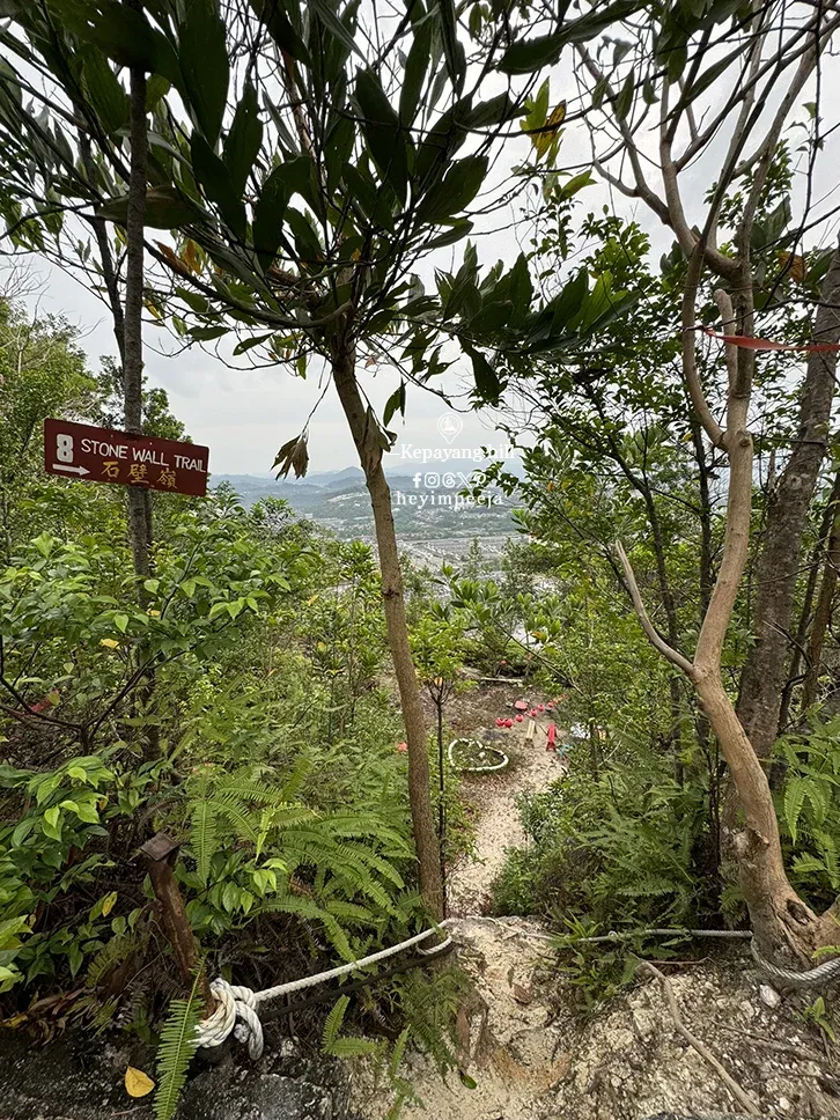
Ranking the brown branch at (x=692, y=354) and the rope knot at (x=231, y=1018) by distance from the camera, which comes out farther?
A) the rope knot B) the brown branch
B) the brown branch
